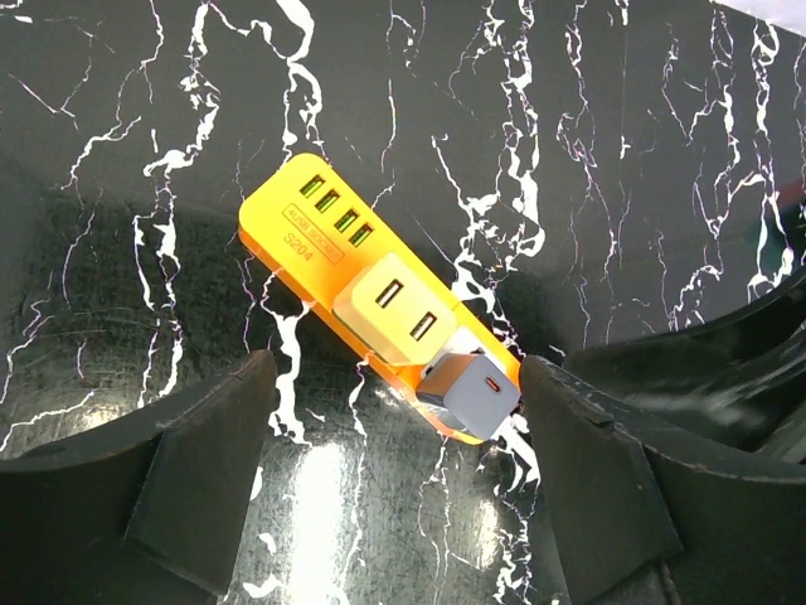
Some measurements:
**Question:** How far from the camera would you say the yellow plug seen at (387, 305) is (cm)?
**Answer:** Approx. 18 cm

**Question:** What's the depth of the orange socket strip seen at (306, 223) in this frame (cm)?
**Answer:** Approx. 22 cm

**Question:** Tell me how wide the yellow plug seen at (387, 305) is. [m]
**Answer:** Approx. 0.04 m

